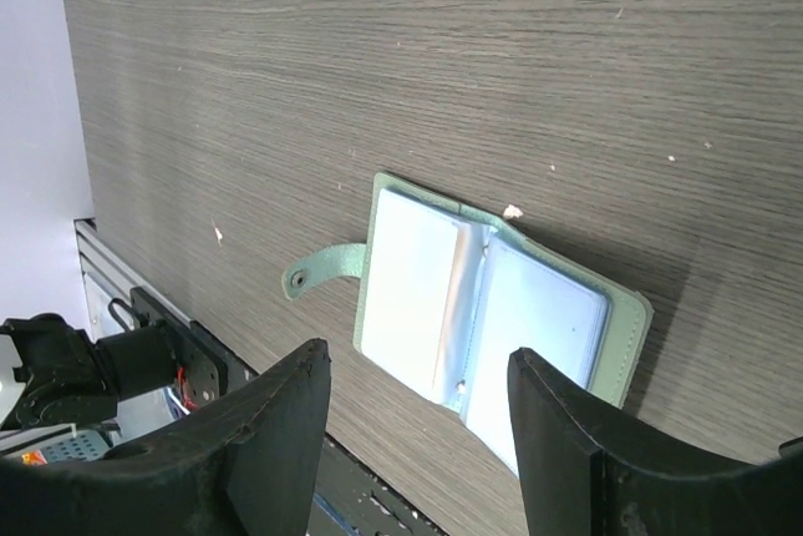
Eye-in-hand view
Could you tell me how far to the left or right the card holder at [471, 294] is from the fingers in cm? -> Right by 2.2 centimetres
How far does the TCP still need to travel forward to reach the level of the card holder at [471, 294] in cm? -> 7.1 centimetres
